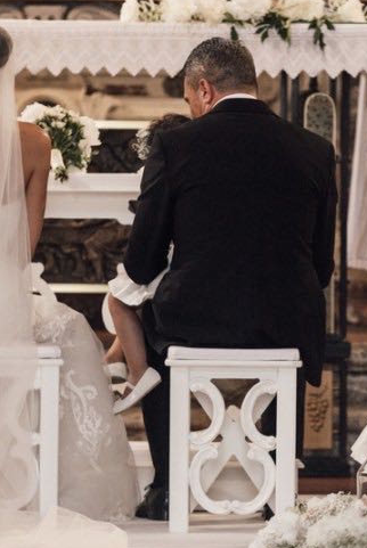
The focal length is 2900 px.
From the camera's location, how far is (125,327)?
9830 mm

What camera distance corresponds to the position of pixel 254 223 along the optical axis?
9427 mm

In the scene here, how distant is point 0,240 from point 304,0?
261 cm

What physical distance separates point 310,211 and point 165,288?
22.3 inches

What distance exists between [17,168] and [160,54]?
247cm

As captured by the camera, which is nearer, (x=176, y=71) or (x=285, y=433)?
(x=285, y=433)

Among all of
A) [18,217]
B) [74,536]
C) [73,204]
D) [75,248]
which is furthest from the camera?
[75,248]

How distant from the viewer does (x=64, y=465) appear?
9.64m

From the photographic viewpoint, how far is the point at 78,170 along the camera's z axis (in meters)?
11.4

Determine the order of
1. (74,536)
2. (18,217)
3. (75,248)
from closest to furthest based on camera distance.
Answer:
(74,536)
(18,217)
(75,248)

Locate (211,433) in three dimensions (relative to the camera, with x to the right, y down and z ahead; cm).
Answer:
(9, 51, 928)

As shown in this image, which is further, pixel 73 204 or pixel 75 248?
pixel 75 248

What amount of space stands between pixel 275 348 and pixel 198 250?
40 cm

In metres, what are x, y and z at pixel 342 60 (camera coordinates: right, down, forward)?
(0.64, -0.85, 11.60)

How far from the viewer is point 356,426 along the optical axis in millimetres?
12935

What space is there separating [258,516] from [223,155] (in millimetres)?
1298

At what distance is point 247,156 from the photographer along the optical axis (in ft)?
31.1

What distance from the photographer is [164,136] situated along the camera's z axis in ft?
31.1

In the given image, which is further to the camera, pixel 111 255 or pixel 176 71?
pixel 111 255

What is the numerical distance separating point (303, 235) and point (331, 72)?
2.09 meters

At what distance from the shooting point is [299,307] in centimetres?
941

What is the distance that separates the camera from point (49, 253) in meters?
15.4

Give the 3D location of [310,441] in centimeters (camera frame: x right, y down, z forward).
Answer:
(51, 67, 1159)
